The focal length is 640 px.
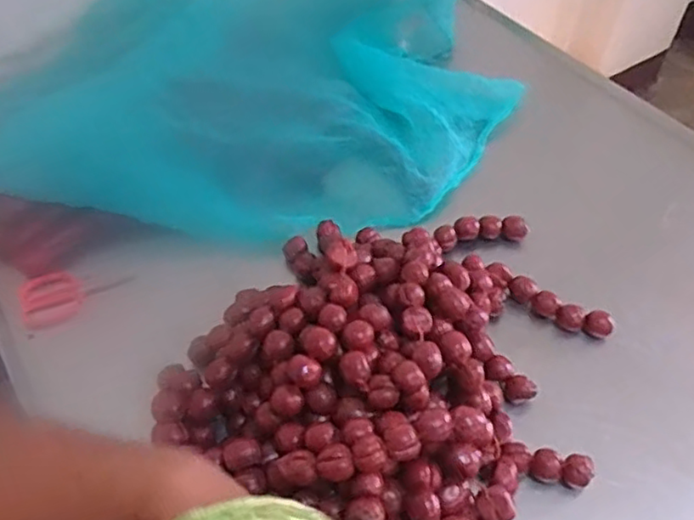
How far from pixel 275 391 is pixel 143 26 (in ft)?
2.40

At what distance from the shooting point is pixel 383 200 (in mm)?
952

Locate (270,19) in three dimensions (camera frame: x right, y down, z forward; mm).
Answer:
(-130, -410, 1081)

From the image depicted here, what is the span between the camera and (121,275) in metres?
0.90

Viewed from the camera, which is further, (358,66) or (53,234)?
(358,66)

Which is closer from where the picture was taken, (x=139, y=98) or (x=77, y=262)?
(x=77, y=262)

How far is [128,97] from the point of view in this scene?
1012 millimetres

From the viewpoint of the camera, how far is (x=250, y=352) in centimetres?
71.7

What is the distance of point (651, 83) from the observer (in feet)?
8.28

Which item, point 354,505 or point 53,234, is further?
point 53,234

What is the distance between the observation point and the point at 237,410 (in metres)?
0.73

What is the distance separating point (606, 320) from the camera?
2.717 ft

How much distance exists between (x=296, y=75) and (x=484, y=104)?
324 mm

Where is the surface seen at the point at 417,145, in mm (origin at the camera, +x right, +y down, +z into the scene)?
(111, -181, 1007)

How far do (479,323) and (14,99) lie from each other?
78.8 centimetres

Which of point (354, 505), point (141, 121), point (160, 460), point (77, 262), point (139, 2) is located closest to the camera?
point (160, 460)

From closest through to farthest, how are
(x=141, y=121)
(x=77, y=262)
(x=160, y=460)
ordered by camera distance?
(x=160, y=460) < (x=77, y=262) < (x=141, y=121)

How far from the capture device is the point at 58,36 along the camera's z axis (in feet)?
3.66

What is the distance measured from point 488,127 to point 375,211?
280 mm

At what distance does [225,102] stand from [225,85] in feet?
0.11

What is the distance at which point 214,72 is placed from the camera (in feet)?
3.38

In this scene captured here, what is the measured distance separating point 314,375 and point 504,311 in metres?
0.33

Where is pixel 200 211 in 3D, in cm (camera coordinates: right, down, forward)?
(-21.9, -7.3, 96.1)
